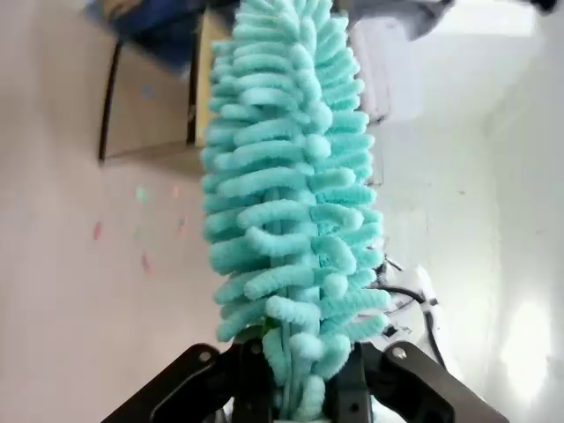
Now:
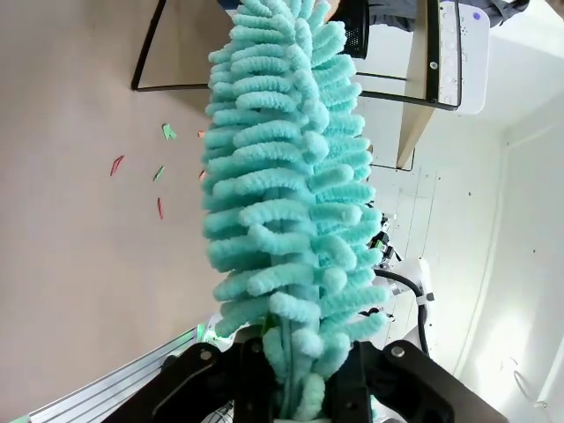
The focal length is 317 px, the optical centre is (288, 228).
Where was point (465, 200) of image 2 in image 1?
[458, 200]
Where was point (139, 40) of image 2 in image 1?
[99, 116]
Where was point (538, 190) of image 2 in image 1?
[525, 174]
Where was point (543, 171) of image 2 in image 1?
[526, 154]
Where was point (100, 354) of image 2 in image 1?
[111, 405]
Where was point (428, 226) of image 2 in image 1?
[427, 234]
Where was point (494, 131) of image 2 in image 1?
[472, 127]
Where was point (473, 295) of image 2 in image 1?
[486, 292]
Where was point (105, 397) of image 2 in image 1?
out of view
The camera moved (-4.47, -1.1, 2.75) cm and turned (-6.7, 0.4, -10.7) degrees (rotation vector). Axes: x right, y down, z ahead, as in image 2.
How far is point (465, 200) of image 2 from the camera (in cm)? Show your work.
Match in image 1: (458, 200)
Lens distortion: too large to triangulate
Estimated depth ≈ 366.6 cm
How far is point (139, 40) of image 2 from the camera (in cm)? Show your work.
Match in image 1: (99, 116)
Lens distortion: too large to triangulate
Estimated depth ≈ 33.4 cm
